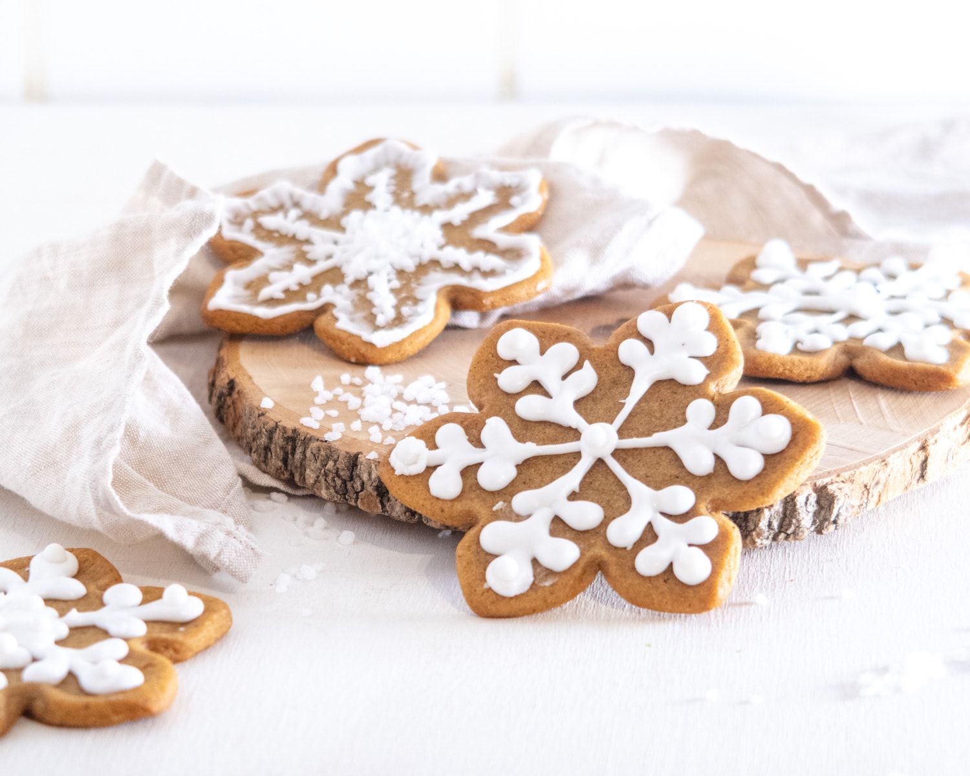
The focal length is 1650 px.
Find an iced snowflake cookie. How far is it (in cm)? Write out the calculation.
Pixel: (605, 462)
Endpoints: (392, 493), (815, 423)
Span in pixels = √((815 − 392)² + (493 − 423)²) = 429 px
True span ≈ 8.7 cm
Distance from the camera = focal length × true span ÷ span in pixels = 1650 × 8.7 ÷ 429 = 33.5 cm
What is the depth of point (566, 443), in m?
0.34
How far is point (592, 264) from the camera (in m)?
0.42
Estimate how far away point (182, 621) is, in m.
0.32
